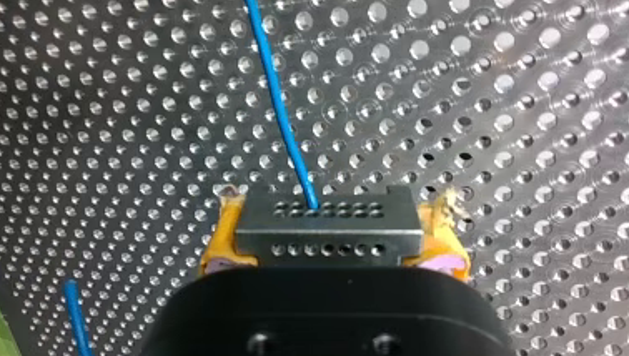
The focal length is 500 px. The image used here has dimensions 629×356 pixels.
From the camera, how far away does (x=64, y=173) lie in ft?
1.25

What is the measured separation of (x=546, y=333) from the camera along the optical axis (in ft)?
0.97

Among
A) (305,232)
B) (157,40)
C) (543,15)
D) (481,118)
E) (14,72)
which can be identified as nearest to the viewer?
(305,232)

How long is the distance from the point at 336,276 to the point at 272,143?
8.86 inches

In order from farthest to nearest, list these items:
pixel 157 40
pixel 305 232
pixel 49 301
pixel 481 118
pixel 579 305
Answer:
pixel 49 301, pixel 157 40, pixel 579 305, pixel 481 118, pixel 305 232

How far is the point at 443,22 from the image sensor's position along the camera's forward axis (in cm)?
24.3

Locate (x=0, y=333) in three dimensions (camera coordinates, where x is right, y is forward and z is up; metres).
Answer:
(-0.320, 0.514, -0.159)

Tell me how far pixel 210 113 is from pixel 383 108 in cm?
11.0

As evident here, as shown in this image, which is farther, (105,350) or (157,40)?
(105,350)

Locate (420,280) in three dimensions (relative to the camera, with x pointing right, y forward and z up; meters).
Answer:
(0.018, 0.084, -0.017)

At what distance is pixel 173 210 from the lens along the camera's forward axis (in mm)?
358

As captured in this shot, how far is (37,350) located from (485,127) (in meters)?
0.48

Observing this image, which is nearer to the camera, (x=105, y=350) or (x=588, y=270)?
(x=588, y=270)

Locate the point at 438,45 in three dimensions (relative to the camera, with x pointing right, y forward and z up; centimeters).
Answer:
(6.2, 24.8, 6.6)

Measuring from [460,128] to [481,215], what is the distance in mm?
52

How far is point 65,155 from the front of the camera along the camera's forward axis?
0.37 metres

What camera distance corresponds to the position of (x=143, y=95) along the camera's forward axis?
1.060 feet

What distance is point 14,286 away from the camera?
0.47 meters

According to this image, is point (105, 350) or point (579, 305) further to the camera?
point (105, 350)

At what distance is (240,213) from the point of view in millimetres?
124

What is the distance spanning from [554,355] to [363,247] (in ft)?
0.81

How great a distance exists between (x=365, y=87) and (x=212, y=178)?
125mm

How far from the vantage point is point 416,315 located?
77 mm
